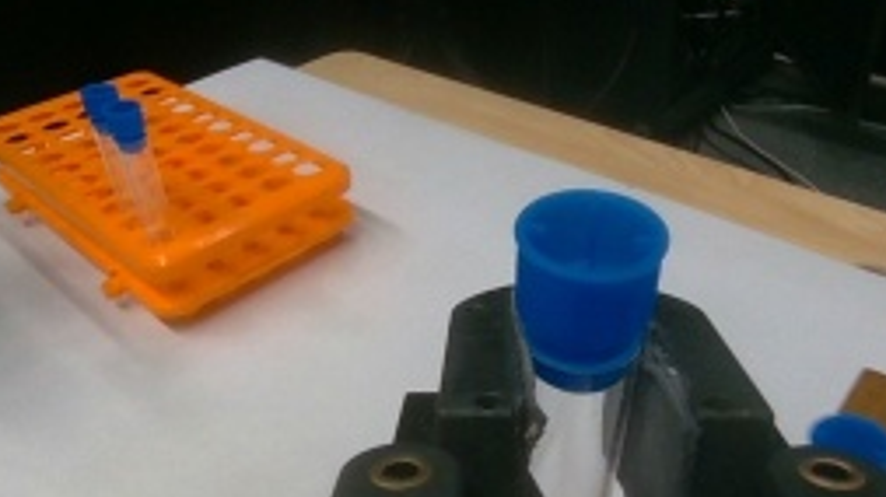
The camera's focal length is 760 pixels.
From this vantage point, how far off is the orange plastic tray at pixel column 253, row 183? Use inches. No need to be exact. 16 inches, roughly.
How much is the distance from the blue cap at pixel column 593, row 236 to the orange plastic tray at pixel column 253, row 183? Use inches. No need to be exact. Around 15 inches.
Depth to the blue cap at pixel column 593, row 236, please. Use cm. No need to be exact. Approximately 7 centimetres.
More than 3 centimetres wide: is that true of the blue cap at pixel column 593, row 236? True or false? False
